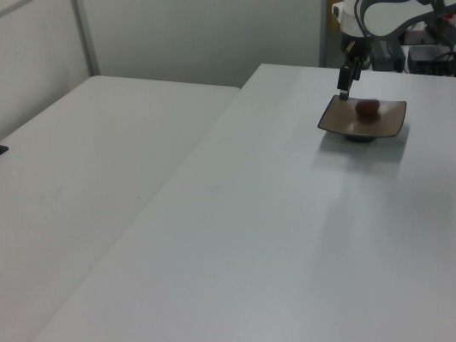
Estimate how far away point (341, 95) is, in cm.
129.8
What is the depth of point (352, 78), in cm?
126.4
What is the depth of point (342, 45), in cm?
123.1
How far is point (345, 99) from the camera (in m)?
1.300
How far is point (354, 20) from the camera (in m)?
1.153
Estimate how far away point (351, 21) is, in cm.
115.8
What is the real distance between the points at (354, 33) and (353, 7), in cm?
5.8
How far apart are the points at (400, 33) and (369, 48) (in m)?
0.187
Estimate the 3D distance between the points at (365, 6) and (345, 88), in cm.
24.7
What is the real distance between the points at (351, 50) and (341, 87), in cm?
9.0
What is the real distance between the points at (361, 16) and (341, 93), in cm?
25.5
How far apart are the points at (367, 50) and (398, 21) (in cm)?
20.5
